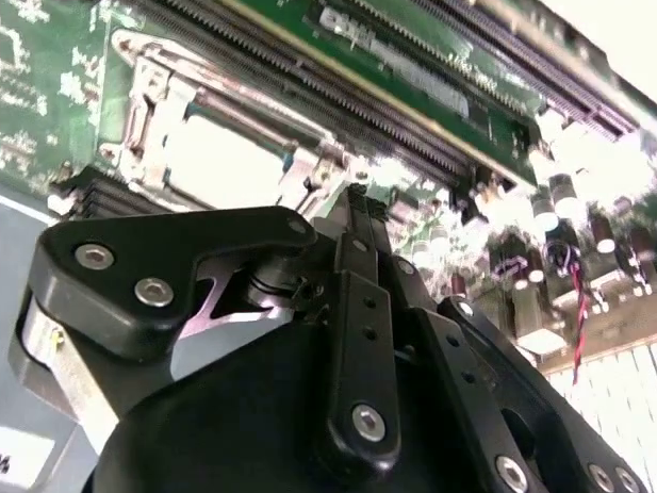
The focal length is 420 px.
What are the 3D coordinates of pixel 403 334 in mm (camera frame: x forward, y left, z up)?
(100, -17, -21)

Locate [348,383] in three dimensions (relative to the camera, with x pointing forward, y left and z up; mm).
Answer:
(67, -3, -22)

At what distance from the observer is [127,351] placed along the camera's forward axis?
0.229 feet

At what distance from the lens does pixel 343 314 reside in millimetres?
83

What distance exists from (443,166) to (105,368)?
12.5 cm

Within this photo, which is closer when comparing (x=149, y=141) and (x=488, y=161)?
(x=488, y=161)

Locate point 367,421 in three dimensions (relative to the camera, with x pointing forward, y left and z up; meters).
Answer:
(0.063, -0.006, -0.026)

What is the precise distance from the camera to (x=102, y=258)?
73 mm

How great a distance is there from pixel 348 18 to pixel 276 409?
98 millimetres

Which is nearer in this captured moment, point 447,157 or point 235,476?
point 235,476

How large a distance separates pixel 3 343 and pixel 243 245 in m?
0.156

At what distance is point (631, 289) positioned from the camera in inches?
6.56

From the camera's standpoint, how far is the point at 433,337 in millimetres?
89

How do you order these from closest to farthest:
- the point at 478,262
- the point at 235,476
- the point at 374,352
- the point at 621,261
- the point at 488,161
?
the point at 235,476, the point at 374,352, the point at 488,161, the point at 621,261, the point at 478,262

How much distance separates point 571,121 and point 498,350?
0.263 feet

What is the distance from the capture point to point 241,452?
58 mm

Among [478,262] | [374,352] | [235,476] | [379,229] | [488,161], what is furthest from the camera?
[478,262]

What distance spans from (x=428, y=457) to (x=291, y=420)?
2.4 centimetres

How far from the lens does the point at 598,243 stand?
0.516 ft

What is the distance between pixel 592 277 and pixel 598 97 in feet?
0.267

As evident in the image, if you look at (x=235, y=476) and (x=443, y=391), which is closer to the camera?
(x=235, y=476)

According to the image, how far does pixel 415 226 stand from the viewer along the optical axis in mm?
182

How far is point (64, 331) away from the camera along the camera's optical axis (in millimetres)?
70
